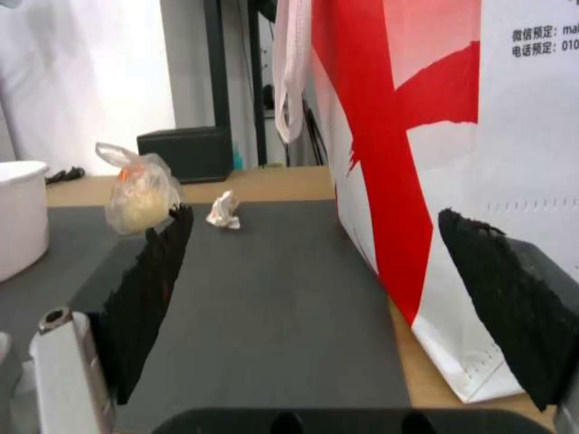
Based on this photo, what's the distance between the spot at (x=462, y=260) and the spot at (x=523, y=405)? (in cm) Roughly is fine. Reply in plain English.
The Euclidean distance from the spot at (x=462, y=260) to the spot at (x=523, y=405) measures 13 cm.
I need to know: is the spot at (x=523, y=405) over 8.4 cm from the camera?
Yes
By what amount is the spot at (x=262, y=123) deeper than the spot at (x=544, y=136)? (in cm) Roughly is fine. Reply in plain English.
Behind the spot at (x=544, y=136), at a greater camera distance, sits the spot at (x=262, y=123), by 134 cm.
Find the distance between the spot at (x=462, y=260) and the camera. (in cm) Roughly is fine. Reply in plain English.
The spot at (x=462, y=260) sits 11 cm from the camera.
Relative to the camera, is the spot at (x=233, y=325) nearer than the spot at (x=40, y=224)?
Yes
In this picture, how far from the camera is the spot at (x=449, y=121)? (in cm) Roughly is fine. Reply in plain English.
The camera sees the spot at (x=449, y=121) at a depth of 17 cm.
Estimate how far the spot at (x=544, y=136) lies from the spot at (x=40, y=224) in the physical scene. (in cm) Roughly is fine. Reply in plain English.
The vector from the spot at (x=40, y=224) to the spot at (x=544, y=136) has a length of 54 cm.
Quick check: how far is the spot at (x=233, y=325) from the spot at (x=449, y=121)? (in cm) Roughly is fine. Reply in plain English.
The distance of the spot at (x=233, y=325) from the spot at (x=449, y=121) is about 22 cm.
